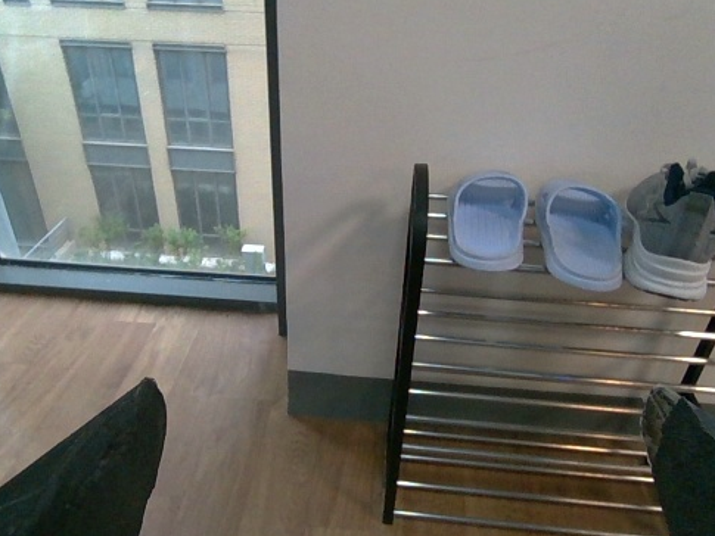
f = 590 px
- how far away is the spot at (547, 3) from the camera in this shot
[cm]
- Approximately 69.6 centimeters
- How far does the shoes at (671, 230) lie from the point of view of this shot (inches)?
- Approximately 25.3 inches
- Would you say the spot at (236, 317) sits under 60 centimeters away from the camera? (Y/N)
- N
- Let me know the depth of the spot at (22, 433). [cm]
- Approximately 111.0 centimeters
